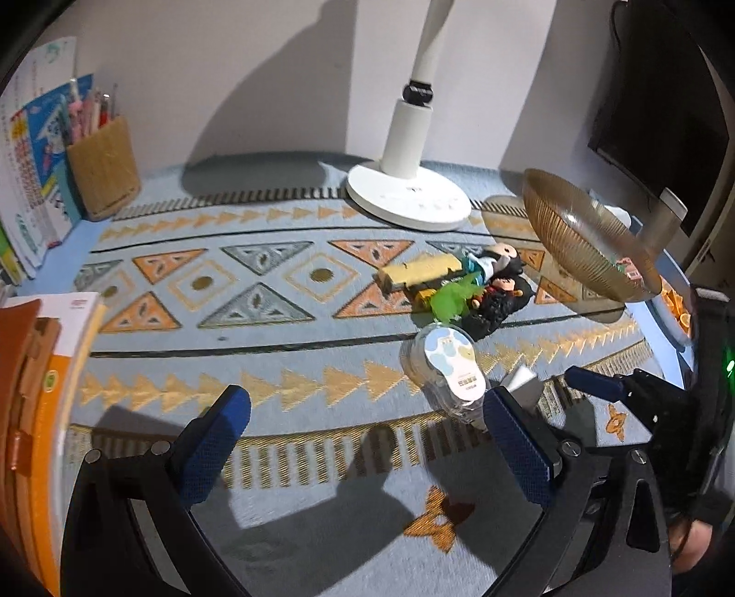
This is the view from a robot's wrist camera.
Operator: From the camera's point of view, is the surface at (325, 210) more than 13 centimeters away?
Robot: Yes.
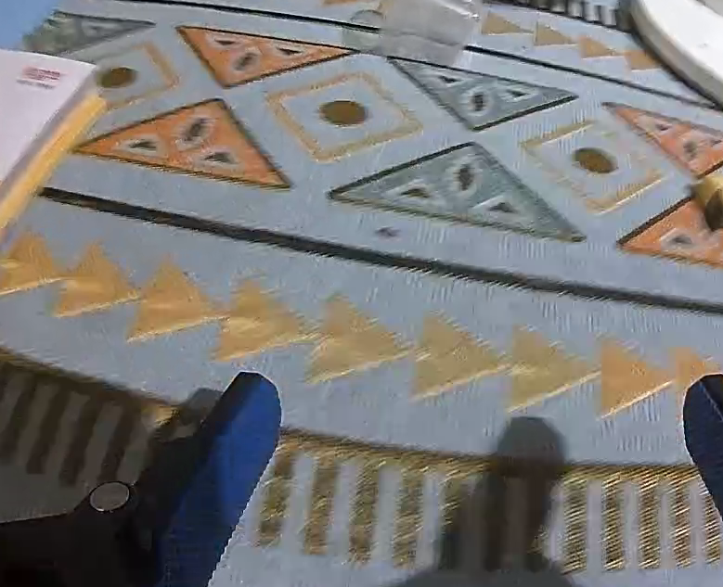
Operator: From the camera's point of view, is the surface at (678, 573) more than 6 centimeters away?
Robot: Yes.
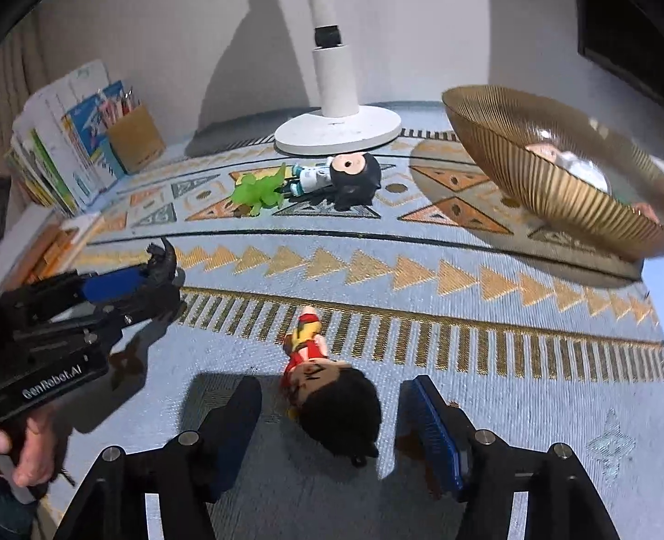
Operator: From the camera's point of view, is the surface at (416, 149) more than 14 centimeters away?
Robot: Yes.
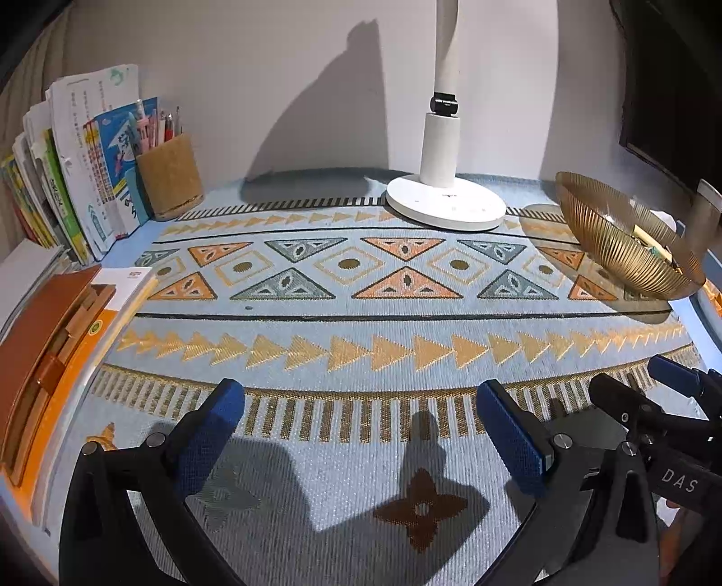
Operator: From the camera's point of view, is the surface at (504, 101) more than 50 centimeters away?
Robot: No.
